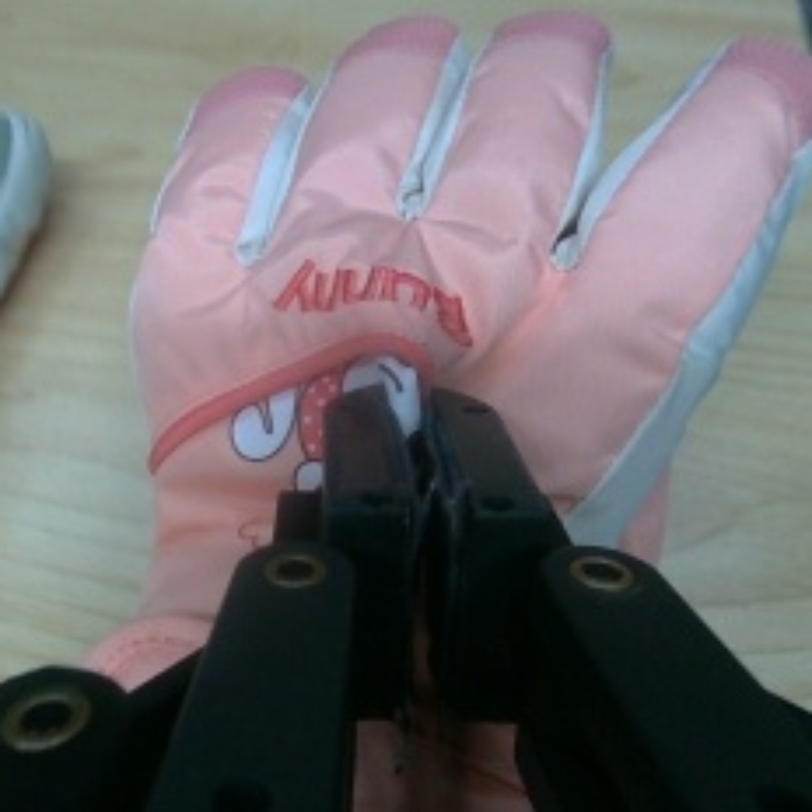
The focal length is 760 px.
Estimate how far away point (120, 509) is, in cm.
18.8
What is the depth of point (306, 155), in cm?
14.9
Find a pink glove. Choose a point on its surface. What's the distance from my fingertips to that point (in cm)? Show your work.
Where the fingertips would meet: pixel (387, 478), depth: about 11.2 cm
Pink glove: pixel (404, 243), depth: about 13.3 cm
Forward = object depth - fingertip depth = 13.3 - 11.2 = 2.1 cm
Right of the fingertips: about 0.5 cm
Down from the fingertips: about -4.0 cm
Straight-line distance = sqrt(forward^2 + right^2 + down^2) = sqrt(2.1^2 + 0.5^2 + (-4.0)^2) = 4.5 cm
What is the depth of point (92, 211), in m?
0.24
